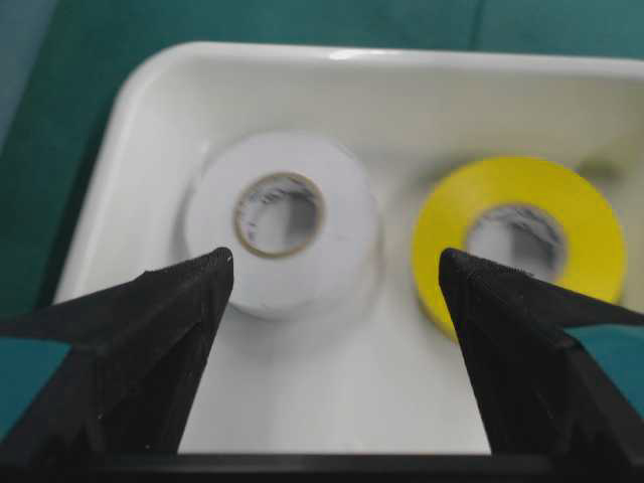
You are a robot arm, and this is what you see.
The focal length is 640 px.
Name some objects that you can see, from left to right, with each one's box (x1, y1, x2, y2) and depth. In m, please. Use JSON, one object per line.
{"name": "white tape roll", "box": [185, 132, 378, 318], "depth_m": 0.261}
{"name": "yellow tape roll", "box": [412, 157, 626, 340], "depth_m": 0.221}

